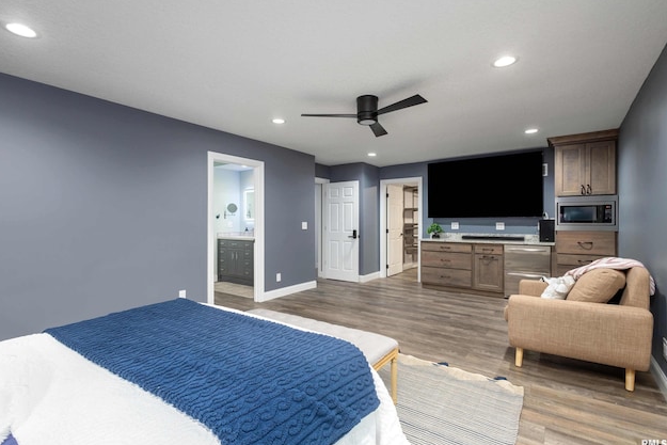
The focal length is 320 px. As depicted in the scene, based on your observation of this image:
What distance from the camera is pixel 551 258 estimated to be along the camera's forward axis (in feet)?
15.5

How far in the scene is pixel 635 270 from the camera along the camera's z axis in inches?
95.7

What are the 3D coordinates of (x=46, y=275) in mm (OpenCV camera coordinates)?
(-2511, 467, 2774)

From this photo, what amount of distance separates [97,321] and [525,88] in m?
3.73

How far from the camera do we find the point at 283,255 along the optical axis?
519cm

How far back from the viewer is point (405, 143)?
16.0ft

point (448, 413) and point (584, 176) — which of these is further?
point (584, 176)

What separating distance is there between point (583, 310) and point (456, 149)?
3.52 metres

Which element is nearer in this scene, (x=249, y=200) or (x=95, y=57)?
(x=95, y=57)

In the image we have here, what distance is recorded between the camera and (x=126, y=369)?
4.03 ft

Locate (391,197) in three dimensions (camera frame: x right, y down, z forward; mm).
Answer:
(1314, -559, 7179)

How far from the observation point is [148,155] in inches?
137

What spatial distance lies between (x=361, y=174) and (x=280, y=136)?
236 cm

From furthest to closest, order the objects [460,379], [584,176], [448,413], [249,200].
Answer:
[249,200] > [584,176] > [460,379] > [448,413]

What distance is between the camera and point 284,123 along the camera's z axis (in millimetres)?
3849

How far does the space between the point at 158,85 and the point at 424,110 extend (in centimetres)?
260

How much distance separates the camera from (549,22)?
6.28 ft

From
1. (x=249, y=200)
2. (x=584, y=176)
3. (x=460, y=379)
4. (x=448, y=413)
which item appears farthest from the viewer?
(x=249, y=200)

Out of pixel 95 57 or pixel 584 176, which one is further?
pixel 584 176

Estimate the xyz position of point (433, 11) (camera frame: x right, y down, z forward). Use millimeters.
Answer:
(575, -1210, 1808)

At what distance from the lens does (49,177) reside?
2808 millimetres

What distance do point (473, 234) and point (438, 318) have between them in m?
2.50

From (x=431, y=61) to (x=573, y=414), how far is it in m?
2.59
